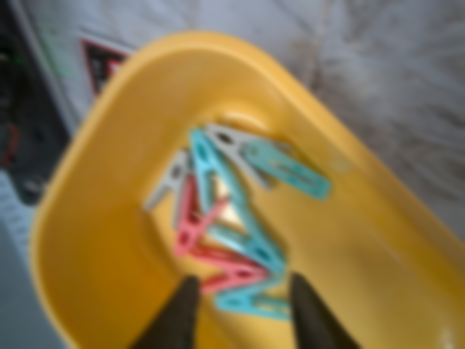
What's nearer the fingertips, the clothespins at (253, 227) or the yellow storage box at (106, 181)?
The clothespins

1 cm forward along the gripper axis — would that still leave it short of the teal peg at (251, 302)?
Yes

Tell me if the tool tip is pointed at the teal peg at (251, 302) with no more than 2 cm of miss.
No

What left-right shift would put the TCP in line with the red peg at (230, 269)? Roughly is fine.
1 cm left

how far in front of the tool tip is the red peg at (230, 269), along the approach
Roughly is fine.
3 cm

